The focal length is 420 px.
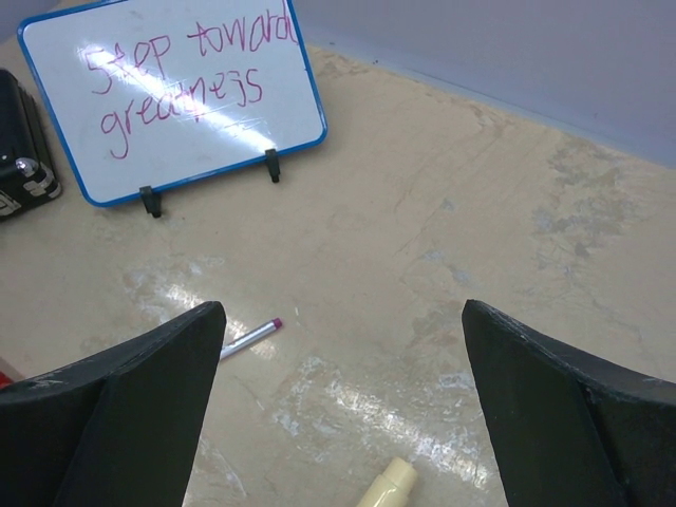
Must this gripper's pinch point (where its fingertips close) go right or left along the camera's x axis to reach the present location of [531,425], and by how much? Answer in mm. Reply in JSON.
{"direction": "right", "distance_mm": 45}

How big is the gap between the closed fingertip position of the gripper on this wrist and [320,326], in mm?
285

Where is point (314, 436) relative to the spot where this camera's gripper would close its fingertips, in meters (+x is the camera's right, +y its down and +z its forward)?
(-0.028, 0.145, 0.231)

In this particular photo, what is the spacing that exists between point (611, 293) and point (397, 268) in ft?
0.739

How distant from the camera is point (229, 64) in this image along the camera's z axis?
0.482 m

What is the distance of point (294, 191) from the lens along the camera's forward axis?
510mm

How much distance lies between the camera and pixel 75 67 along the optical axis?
456 millimetres

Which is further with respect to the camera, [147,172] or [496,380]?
[147,172]

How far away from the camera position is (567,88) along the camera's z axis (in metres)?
0.522

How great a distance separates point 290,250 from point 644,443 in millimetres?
427

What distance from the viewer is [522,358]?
0.102 m

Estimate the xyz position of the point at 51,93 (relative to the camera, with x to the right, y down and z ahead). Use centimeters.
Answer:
(-32.9, -18.5, 45.7)

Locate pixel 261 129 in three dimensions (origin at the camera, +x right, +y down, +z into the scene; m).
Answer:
(-0.102, -0.157, 0.499)

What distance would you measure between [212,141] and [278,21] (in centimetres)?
15.9

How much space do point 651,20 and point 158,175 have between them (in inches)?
21.98

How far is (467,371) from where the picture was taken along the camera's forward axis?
40.2cm

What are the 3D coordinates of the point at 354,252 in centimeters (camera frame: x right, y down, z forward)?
(0.9, -0.8, 46.7)

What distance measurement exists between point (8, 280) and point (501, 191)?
0.582 meters

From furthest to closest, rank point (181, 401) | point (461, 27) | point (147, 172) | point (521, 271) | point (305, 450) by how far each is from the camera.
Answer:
point (461, 27), point (147, 172), point (521, 271), point (305, 450), point (181, 401)

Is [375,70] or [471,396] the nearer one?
[471,396]

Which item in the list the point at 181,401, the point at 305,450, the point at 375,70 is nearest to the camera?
the point at 181,401

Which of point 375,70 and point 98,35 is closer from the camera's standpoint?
point 98,35

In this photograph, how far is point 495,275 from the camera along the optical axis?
448 millimetres

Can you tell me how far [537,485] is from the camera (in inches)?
3.65

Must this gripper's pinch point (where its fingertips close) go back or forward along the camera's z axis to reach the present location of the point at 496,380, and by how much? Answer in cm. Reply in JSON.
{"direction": "back", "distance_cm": 3.1}

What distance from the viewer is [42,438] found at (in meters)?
0.061

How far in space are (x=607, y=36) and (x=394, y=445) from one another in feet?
1.601
